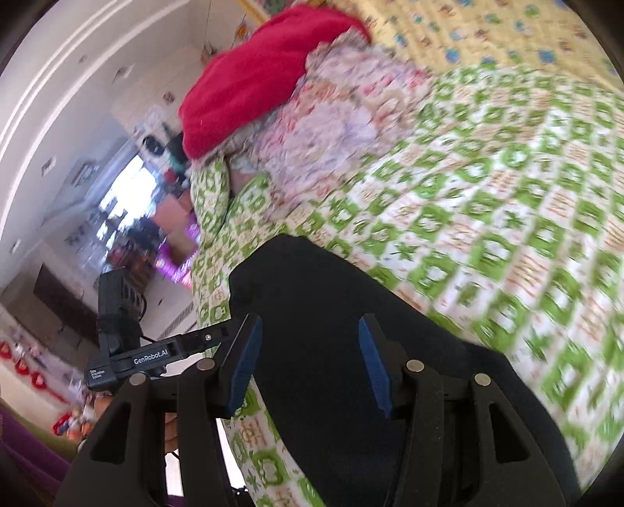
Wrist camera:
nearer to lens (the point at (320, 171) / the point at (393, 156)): the point at (393, 156)
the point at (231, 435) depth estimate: 206 mm
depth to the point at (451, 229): 213 mm
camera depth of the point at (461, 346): 135 mm
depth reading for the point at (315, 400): 168 mm
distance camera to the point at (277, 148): 434 mm
